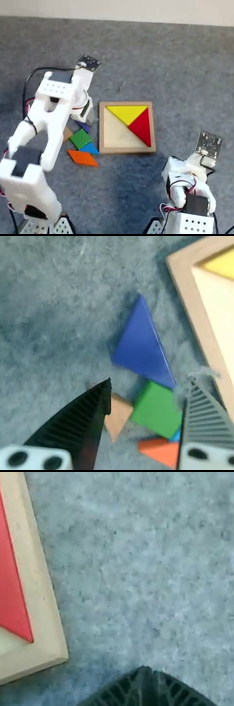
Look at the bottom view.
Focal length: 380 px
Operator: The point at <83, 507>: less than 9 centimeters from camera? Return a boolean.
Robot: false
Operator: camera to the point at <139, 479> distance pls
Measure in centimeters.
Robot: 16.9 centimeters
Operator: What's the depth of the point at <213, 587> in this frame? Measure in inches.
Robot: 5.7 inches
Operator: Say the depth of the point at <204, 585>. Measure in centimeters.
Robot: 14.7 centimeters
